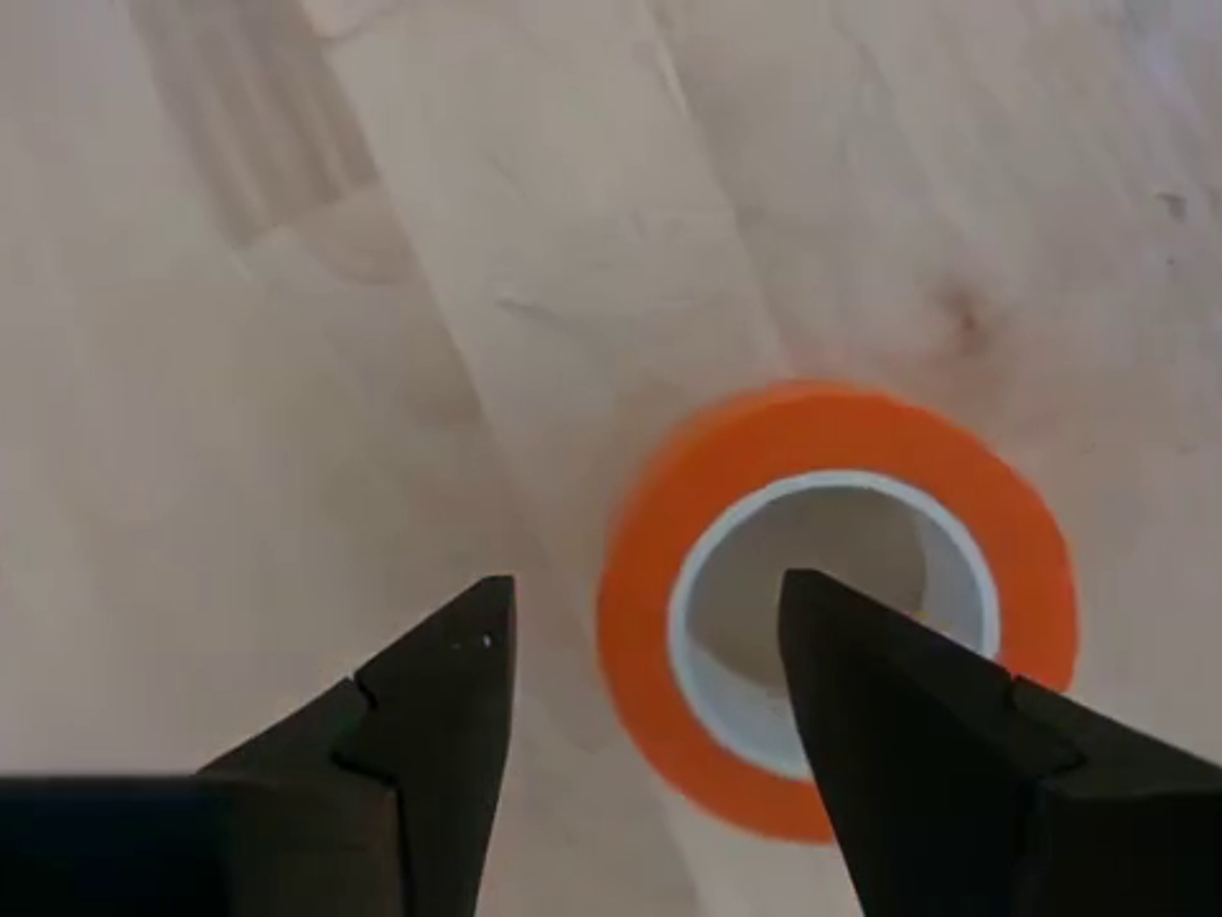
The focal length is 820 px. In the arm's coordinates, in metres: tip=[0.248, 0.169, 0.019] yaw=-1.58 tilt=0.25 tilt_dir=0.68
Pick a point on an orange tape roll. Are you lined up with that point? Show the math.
Orange tape roll: at (653, 599)
Going straight down, the gripper lands at: (644, 603)
Error right in the image ≈ 0.002 m
Error up in the image ≈ 0.001 m
Image right, in the arm's axes = (cos(yaw), sin(yaw)) = (cos(-1.58), sin(-1.58)) = (-0.009, -1.000)
Image up, in the arm's axes = (-sin(yaw), cos(yaw)) = (1.000, -0.009)
Move = error right × image right + error up × image up = 0.002 × (-0.009, -1.000) + 0.001 × (1.000, -0.009) = (0.001, -0.002) m
Target = tip + move = (0.248, 0.169) + (0.001, -0.002) = (0.249, 0.167) m
Length of the move = √(0.001² + (-0.002)²) = 0.002 m
Lined up (within 0.02 m)? 0.002 < 0.02, so yes
